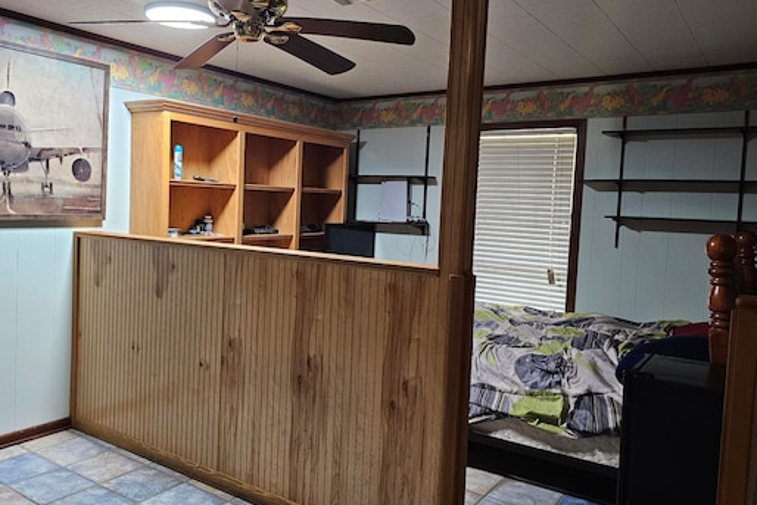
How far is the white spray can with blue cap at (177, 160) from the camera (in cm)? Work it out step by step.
Endpoints: (177, 143), (177, 180)
Physical span ≈ 23.4 cm
Span in the image = 180 - 143 = 37 px
Focal length ≈ 650 px
Distance from the camera = focal length · physical span / span in the image = 650 · 23.4 / 37 = 411.1 cm
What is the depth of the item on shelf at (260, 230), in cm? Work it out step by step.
Endpoints: (243, 230), (278, 229)
Physical span ≈ 26.9 cm
Span in the image = √((278 - 243)² + (230 - 229)²) = 35 px
Distance from the camera = focal length · physical span / span in the image = 650 · 26.9 / 35 = 499.6 cm
